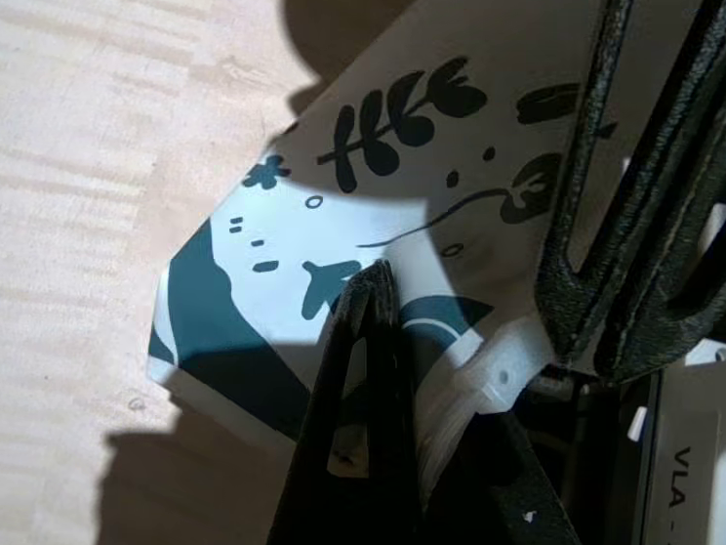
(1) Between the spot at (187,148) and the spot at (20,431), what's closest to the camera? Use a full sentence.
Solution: Measured from the camera, the closer of the spot at (187,148) and the spot at (20,431) is the spot at (20,431).
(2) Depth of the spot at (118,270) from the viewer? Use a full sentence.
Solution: Seen from the camera, the spot at (118,270) lies at a depth of 21 cm.
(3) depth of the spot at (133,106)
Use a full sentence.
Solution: Looking through the camera, the spot at (133,106) is about 23 cm away.
